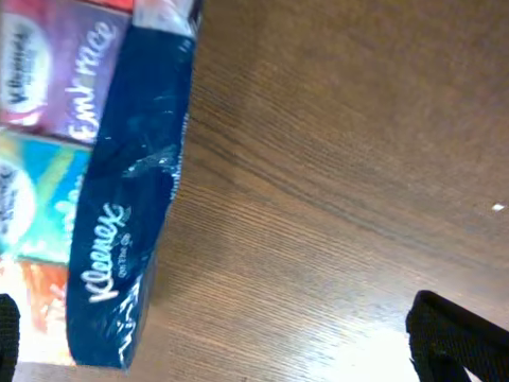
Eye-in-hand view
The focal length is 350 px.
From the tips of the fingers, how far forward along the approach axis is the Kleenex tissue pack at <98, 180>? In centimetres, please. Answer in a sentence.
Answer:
Depth-wise, along the approach, the Kleenex tissue pack at <98, 180> lies in front of the fingers by 5.9 centimetres.
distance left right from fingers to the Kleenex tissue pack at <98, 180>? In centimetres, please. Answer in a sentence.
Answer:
The sideways correction needed to align the end effector with the Kleenex tissue pack at <98, 180> is 5.6 centimetres to the left.
